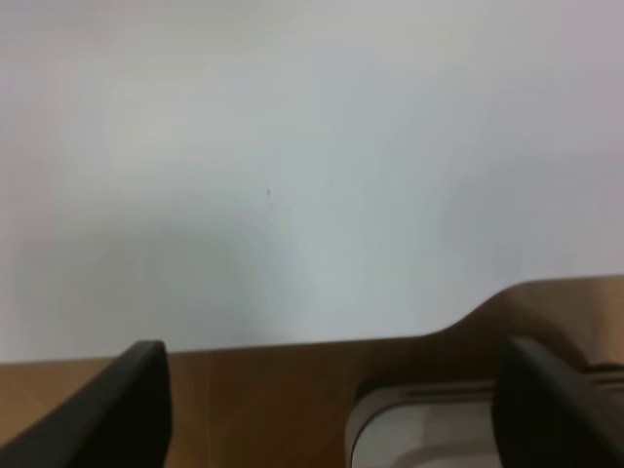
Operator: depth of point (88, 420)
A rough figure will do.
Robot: 89 mm
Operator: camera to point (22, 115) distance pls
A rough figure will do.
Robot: 301 mm
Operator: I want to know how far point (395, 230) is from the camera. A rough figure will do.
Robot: 299 mm
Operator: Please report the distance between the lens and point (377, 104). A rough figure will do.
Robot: 306 mm
